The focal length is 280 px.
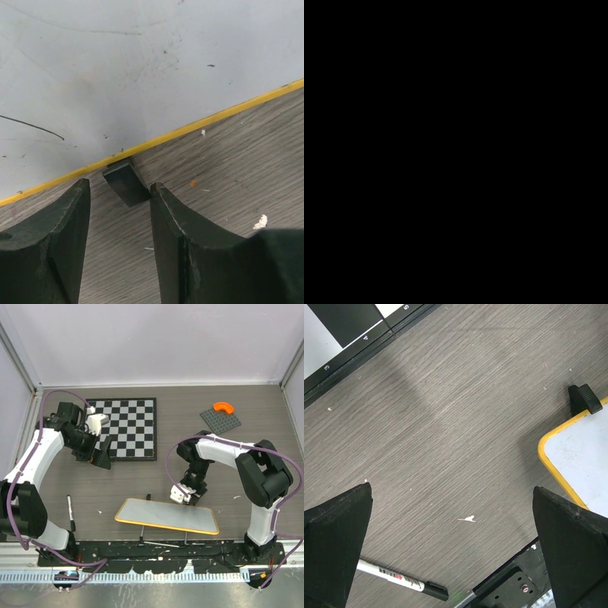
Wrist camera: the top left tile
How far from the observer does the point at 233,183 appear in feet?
0.515

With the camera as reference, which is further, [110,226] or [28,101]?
[110,226]

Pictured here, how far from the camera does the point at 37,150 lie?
0.108m

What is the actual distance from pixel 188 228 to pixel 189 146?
0.073 m

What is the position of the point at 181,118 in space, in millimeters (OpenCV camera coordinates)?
(12, -14, 118)

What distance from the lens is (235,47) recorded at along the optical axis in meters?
0.091

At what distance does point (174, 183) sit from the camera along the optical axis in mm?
158

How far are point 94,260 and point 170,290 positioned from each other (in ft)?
0.330

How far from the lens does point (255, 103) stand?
0.124 meters

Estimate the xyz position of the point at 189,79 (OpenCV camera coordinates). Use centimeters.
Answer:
(1.3, -2.5, 9.8)

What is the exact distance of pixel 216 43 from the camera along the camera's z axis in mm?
88

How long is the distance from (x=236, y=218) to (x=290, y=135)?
0.176 feet

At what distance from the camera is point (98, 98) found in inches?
3.65

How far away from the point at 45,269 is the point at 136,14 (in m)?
0.067

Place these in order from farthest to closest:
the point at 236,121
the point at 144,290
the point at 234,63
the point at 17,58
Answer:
1. the point at 144,290
2. the point at 236,121
3. the point at 234,63
4. the point at 17,58

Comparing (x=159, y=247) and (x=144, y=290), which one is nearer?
(x=159, y=247)

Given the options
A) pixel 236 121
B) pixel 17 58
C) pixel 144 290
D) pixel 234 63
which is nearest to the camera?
pixel 17 58

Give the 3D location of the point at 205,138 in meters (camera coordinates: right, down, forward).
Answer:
(0.029, -0.007, 0.152)

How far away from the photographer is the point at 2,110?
0.085 meters

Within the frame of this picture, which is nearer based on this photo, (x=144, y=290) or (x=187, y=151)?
(x=187, y=151)

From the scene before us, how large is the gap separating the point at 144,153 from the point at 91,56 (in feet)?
0.272

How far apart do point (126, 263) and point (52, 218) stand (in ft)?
0.310

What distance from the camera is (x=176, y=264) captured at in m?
0.074
